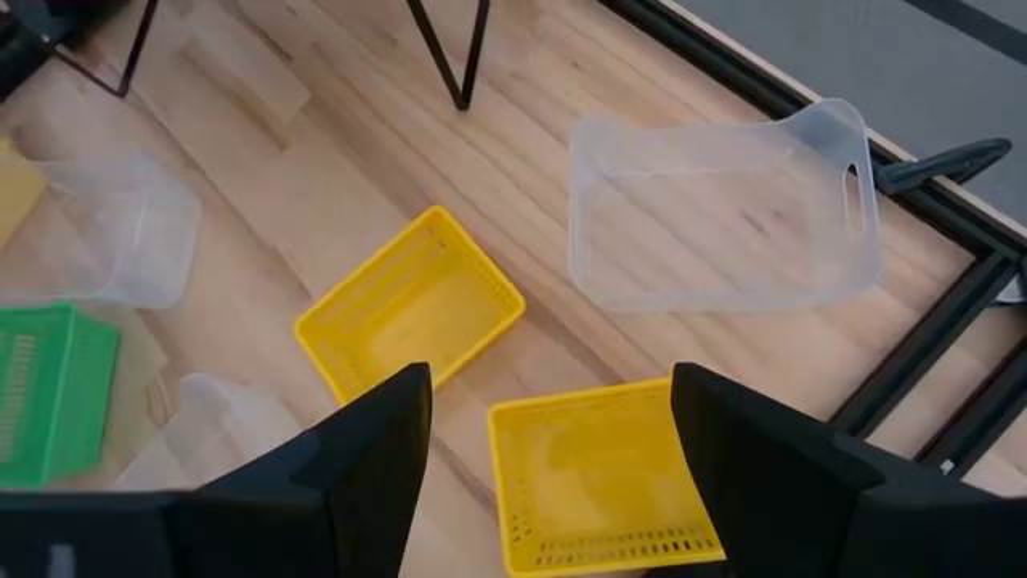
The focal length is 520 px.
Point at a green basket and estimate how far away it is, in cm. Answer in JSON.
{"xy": [52, 450], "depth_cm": 42.1}
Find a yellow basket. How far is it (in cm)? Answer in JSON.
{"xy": [426, 304], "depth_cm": 45.0}
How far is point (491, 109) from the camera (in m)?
0.487
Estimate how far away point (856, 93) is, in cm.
128.8
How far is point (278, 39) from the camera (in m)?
0.554
